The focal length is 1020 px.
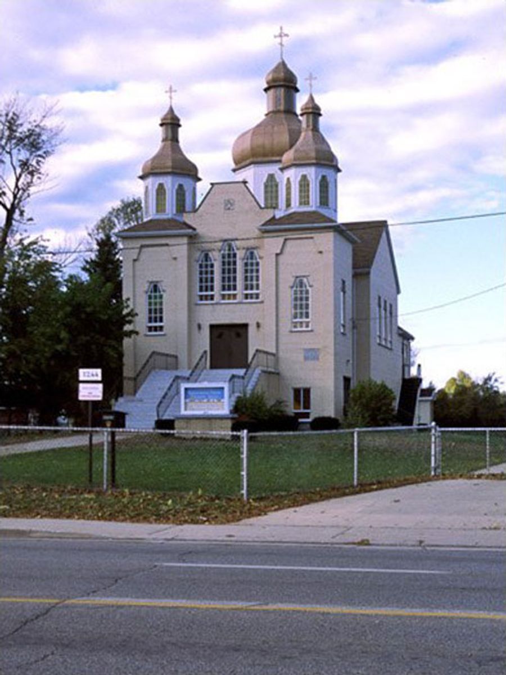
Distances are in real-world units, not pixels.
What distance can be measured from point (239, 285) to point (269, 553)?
110 ft

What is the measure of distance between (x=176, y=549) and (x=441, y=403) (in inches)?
1971

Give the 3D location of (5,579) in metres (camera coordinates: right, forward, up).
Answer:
(-2.54, 10.53, -2.49)

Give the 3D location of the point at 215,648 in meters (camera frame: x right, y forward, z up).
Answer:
(-0.27, 7.30, -2.22)

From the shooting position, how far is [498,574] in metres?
10.9

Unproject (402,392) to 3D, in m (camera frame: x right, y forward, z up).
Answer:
(8.52, 58.41, -3.16)

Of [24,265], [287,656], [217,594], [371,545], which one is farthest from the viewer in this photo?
[24,265]

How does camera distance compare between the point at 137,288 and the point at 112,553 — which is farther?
the point at 137,288

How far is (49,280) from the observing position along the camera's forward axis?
39.5 m

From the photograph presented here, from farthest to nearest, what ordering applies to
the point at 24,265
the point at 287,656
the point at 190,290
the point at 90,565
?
the point at 190,290 → the point at 24,265 → the point at 90,565 → the point at 287,656

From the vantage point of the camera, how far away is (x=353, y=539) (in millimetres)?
14289

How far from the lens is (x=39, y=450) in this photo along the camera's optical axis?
30.4 m

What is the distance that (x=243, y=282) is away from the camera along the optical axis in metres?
46.2

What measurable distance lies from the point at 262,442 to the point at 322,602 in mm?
25028

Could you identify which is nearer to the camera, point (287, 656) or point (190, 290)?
point (287, 656)

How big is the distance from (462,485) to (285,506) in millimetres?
4594

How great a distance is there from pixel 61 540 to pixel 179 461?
1178 centimetres

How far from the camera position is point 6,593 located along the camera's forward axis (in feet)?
31.5

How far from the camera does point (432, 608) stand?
875cm

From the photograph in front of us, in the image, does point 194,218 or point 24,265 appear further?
point 194,218

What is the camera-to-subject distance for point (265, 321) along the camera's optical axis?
149ft

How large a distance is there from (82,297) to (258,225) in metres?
8.79

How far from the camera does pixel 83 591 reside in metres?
9.73
